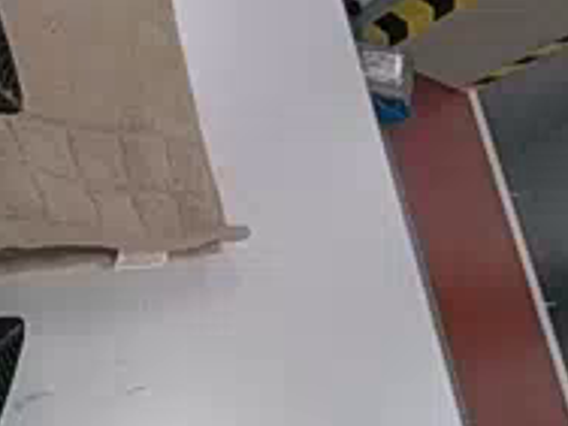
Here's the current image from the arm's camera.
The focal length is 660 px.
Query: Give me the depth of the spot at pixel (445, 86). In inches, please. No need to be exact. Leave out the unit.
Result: 115
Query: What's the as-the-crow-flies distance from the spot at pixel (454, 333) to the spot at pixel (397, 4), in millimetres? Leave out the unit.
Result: 1160
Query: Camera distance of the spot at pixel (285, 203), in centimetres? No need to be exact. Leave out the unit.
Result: 41
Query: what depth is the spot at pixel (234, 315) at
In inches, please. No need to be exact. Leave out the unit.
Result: 14
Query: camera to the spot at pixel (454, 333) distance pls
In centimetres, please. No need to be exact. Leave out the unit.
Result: 221
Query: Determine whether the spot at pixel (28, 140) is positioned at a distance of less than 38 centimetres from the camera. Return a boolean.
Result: true
